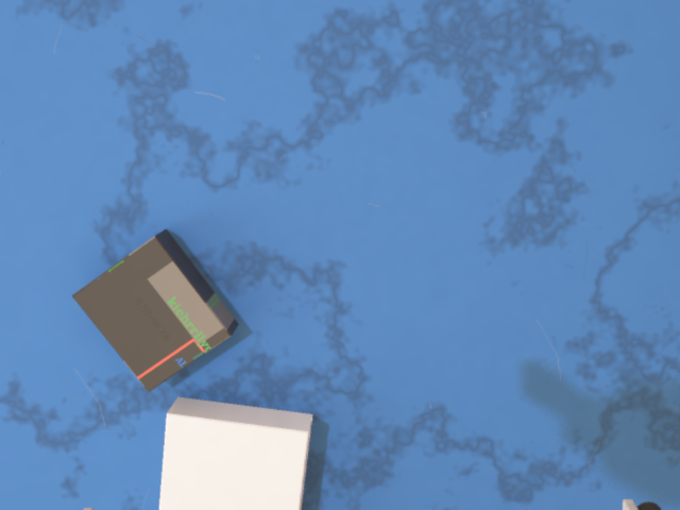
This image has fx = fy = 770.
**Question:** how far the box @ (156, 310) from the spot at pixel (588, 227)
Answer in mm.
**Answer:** Just about 263mm.

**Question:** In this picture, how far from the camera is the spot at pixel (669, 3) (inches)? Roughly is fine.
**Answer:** It's 17in away.

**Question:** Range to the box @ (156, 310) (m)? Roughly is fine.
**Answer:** I'd estimate 0.46m.

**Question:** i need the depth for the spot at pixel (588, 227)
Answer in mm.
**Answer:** 461mm from the camera.

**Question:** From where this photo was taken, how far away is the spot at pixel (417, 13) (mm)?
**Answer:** Depth: 441mm.

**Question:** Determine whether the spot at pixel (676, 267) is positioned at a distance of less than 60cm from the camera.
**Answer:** Yes.

